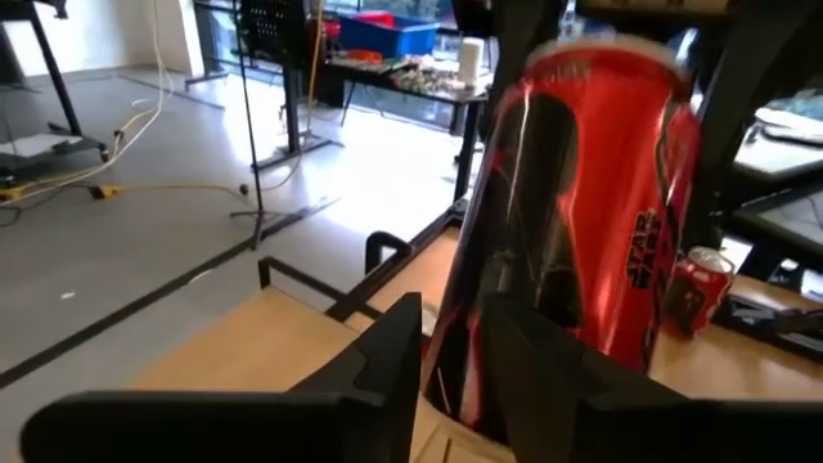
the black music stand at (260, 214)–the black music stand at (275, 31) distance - 39.3 inches
